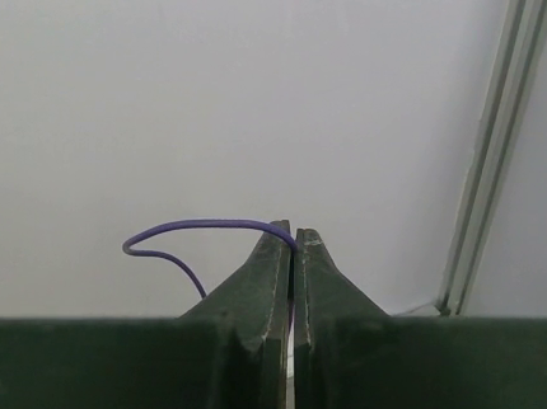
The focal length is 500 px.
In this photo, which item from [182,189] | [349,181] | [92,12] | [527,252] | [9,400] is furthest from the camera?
[527,252]

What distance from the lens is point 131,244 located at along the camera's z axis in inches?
17.96

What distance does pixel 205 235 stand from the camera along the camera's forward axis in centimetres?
48.6

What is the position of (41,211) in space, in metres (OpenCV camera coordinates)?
(-0.186, 0.005, 0.409)

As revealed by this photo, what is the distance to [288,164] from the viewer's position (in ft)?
1.561

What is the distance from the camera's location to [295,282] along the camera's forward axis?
100mm

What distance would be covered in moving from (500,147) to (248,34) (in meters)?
0.319

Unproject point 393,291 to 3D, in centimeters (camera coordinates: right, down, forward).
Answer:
(15.9, 11.5, 65.5)

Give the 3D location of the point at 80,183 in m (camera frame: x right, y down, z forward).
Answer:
(-0.155, -0.017, 0.409)

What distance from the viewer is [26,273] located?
435 mm

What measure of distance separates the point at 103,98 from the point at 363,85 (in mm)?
229

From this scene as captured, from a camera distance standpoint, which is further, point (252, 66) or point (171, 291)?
point (171, 291)

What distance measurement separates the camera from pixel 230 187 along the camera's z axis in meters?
0.466

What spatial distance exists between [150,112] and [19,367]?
38.2 centimetres

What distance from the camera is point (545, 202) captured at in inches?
20.27

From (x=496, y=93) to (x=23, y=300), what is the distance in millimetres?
505

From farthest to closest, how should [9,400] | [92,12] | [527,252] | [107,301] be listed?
[527,252] → [107,301] → [92,12] → [9,400]

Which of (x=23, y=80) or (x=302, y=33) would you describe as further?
(x=302, y=33)

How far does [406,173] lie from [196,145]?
0.796ft

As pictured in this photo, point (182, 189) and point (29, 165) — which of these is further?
point (182, 189)

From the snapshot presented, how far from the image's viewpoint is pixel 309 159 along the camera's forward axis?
48.2 centimetres

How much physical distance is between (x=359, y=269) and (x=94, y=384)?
0.586 m

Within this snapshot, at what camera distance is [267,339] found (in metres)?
0.068
